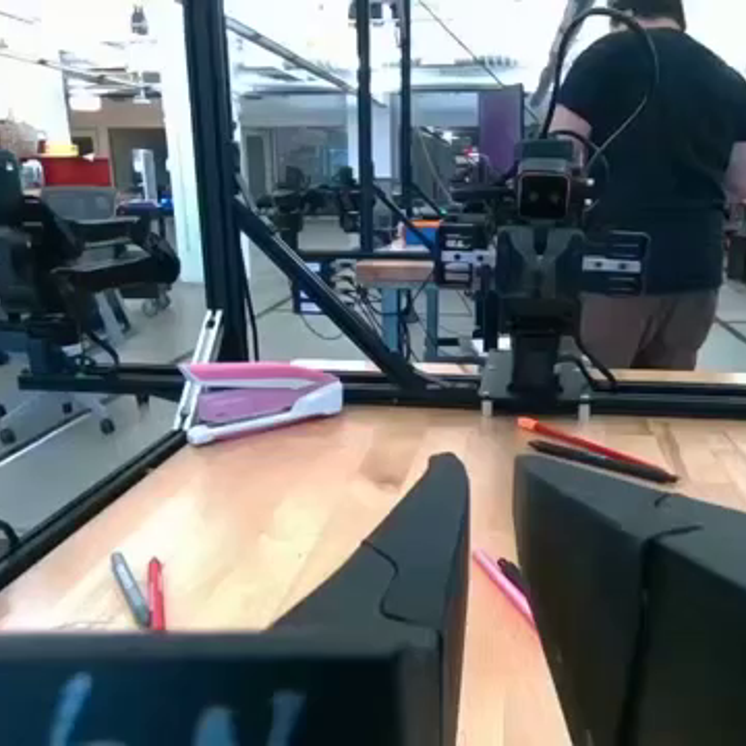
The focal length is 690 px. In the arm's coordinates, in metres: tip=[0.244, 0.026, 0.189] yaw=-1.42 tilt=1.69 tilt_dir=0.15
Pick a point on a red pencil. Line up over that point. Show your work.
Red pencil: at (156, 566)
Spot straight below the gripper: below the image
Gap right in the image ~ -0.204 m
Gap up in the image ~ 0.311 m
Image right, in the arm's axes = (cos(yaw), sin(yaw)) = (cos(-1.42), sin(-1.42)) = (0.150, -0.989)
Image up, in the arm's axes = (-sin(yaw), cos(yaw)) = (0.989, 0.150)
Move = gap right * image right + gap up * image up = -0.204 * (0.150, -0.989) + 0.311 * (0.989, 0.150) = (0.277, 0.248) m
New position = tip + move = (0.244, 0.026) + (0.277, 0.248) = (0.521, 0.274) m
Distance to move = sqrt(0.277**2 + 0.248**2) = 0.372 m
Lined up to begin with (within 0.02 m)? 0.372 >= 0.02, so no
